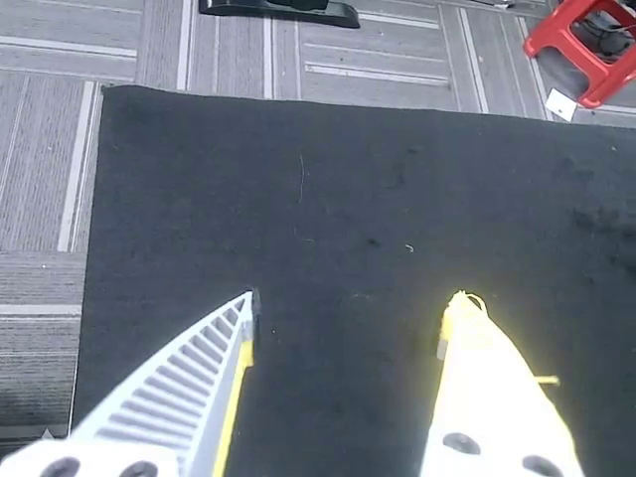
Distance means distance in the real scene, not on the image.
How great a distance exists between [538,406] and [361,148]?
1.075 ft

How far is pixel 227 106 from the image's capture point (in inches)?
15.33

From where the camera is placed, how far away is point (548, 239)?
1.286 feet

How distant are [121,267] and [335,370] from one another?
17.0cm

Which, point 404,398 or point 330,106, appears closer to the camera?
point 404,398

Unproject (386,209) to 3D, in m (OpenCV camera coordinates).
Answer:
(0.066, -0.020, 0.377)

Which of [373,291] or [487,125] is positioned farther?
[487,125]

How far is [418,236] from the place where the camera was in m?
0.374

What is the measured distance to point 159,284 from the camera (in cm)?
32.6

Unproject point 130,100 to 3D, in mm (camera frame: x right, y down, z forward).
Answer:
(-146, -109, 377)

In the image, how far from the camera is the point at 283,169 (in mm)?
376

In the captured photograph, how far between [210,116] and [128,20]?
12.4 centimetres

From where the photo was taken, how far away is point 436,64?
1.480 ft

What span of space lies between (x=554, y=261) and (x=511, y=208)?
5.7cm

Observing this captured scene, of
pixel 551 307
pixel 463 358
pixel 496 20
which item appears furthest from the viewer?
pixel 496 20

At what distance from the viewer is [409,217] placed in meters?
0.379

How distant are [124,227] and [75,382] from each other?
111mm

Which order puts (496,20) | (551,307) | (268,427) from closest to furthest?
(268,427) → (551,307) → (496,20)

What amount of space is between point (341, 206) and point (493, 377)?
282mm

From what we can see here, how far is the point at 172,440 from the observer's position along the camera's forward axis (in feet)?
0.261

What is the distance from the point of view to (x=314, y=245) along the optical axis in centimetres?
35.6

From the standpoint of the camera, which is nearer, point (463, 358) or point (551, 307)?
point (463, 358)

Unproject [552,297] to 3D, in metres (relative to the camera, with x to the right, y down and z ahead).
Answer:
(0.201, 0.053, 0.373)
